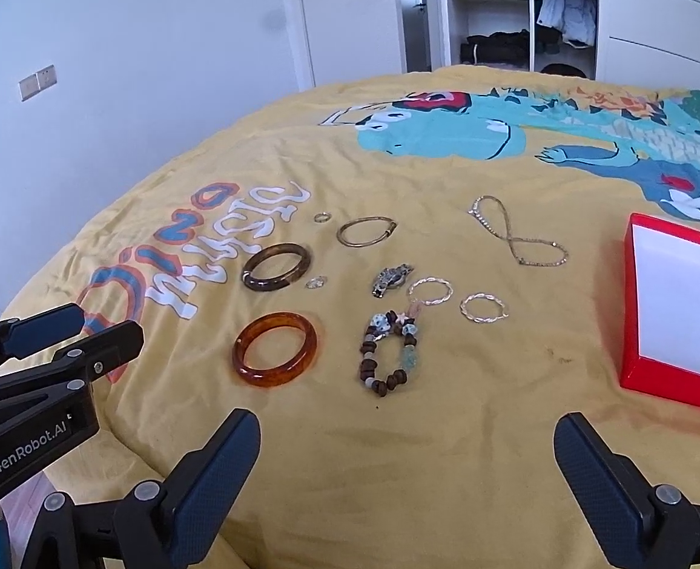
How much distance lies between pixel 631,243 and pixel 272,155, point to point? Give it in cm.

60.7 cm.

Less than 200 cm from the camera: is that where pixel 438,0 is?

Yes.

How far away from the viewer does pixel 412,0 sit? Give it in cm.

157.9 cm.

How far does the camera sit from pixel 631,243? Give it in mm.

278 mm.

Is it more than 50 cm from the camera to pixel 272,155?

Yes.

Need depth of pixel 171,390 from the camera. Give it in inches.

11.3 in.

